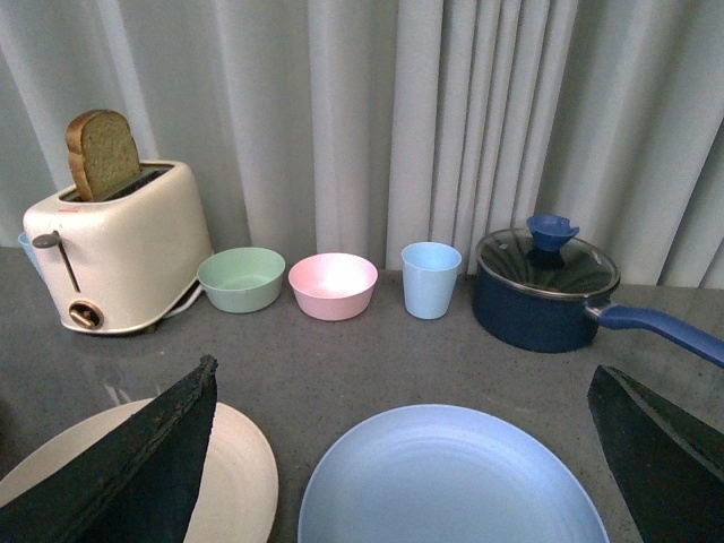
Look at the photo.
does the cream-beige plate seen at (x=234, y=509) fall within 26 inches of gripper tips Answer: yes
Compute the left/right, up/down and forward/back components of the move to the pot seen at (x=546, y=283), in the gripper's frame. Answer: right by 7.7 inches / down by 7.4 inches / forward by 14.0 inches
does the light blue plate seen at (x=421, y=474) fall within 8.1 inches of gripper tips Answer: no
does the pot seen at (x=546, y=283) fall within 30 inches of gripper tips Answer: yes
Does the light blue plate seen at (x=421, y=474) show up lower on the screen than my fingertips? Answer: yes
